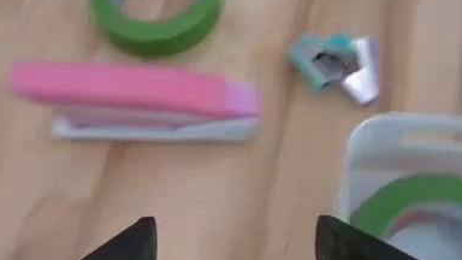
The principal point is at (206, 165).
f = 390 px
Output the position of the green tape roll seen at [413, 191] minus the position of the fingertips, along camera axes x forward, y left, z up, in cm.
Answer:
(13.6, -12.2, 0.2)
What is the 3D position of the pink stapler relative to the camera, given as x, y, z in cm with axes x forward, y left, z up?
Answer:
(26.9, 4.2, 4.3)
